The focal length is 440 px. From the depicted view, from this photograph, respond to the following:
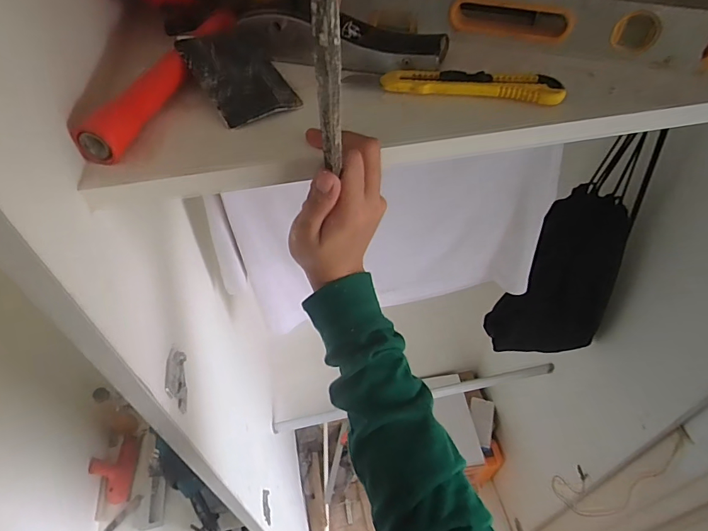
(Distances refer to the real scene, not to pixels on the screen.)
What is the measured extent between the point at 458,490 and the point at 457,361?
62.28 inches

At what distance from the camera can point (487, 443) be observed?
155.8 centimetres

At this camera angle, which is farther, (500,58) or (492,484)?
(492,484)

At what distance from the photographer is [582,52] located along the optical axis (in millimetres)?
385

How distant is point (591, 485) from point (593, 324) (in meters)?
0.480

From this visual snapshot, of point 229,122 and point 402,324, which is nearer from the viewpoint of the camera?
point 229,122

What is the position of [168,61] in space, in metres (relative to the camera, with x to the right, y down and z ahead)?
(-0.152, -0.167, 0.357)

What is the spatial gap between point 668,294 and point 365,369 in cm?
89.2

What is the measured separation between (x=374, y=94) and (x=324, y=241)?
5.45 inches

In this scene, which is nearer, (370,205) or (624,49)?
(370,205)

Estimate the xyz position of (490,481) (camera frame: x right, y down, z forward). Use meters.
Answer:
(0.536, 0.850, 1.714)

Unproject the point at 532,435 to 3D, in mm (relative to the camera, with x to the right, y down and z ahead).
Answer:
(579, 552, 1414)

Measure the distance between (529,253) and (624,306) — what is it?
601 millimetres

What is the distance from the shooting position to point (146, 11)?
47.6 cm

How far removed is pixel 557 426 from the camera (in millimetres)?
1266

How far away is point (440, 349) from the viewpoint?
1867mm

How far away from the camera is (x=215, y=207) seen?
552 millimetres

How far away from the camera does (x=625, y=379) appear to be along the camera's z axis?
0.986m

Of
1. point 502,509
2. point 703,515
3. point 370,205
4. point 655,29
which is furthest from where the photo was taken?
point 502,509

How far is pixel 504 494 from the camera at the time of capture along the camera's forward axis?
167.0cm

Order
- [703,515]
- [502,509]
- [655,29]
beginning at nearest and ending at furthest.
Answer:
[655,29] → [703,515] → [502,509]

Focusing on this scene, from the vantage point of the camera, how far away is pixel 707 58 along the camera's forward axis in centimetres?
35.6

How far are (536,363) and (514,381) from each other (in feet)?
0.508
